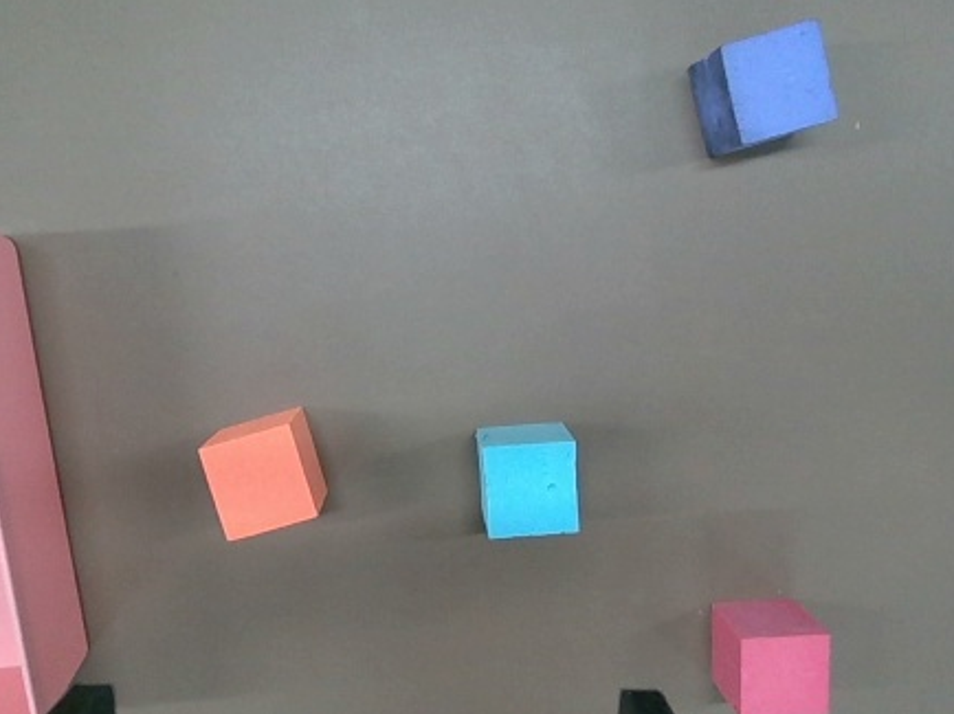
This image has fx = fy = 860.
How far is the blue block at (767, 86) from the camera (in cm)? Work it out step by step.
Physical size ≈ 7.7 cm
Edge pixels: (696, 107), (827, 69)
Apparent size = sqrt((827 - 696)^2 + (107 - 69)^2) = 136 px
Depth = focal length * physical size / apparent size = 860 * 7.7 / 136 = 48.7 cm
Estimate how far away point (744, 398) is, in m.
0.581
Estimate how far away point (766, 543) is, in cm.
59.8
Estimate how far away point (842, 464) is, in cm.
58.9
